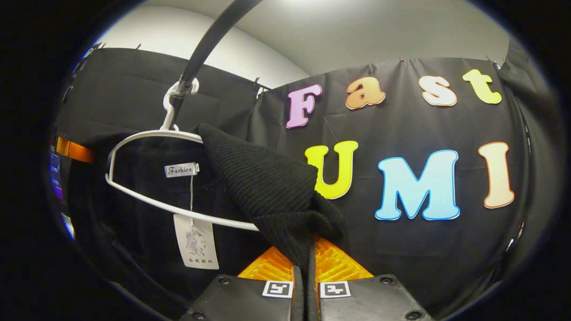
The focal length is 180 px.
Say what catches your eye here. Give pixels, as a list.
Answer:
- garment [261,183]
- hanger [153,134]
- rail [218,23]
- paper tag [195,242]

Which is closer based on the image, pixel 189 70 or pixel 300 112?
pixel 189 70

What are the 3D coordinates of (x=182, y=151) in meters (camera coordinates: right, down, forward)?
(-0.137, -0.014, 0.198)

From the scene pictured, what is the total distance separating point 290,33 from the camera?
190.8 cm

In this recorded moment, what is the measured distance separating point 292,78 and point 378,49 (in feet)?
4.95

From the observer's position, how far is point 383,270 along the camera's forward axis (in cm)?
46.0

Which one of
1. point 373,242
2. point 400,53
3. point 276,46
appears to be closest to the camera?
point 373,242

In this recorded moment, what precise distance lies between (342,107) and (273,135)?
1.673ft

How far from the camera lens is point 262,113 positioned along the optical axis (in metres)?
1.31

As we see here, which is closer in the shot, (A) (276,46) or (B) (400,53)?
(B) (400,53)

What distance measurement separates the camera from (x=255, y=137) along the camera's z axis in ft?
3.97

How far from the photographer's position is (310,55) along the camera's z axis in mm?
2323

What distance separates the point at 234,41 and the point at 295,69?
4.053 ft

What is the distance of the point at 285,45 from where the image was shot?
2217 mm

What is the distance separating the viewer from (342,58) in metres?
2.15

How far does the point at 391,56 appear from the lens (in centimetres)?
167.2

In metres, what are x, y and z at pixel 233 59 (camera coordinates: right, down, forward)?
(-0.783, -1.606, 1.963)

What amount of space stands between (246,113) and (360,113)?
91.1 centimetres
